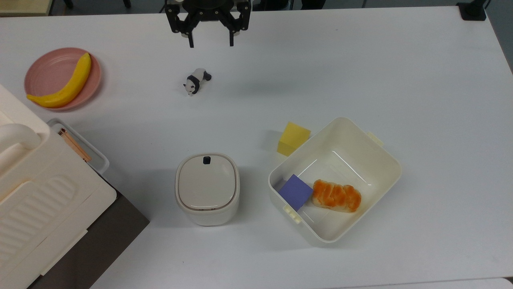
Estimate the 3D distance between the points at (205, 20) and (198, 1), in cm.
6.9
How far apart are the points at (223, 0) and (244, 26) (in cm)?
8.4
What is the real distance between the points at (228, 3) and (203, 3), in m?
0.054
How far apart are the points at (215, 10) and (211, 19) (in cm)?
3.0
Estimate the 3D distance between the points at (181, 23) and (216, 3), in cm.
10.6
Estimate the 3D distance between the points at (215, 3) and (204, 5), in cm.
1.5
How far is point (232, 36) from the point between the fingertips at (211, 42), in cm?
4.9
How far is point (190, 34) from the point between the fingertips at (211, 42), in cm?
5.2
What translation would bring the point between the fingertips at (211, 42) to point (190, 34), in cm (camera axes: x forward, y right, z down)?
-4.0, -3.2, -0.4
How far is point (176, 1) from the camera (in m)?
0.584
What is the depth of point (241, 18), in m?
0.614
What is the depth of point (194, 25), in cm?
61.4
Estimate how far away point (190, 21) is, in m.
0.606
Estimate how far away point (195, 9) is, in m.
0.587
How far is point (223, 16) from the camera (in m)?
0.600
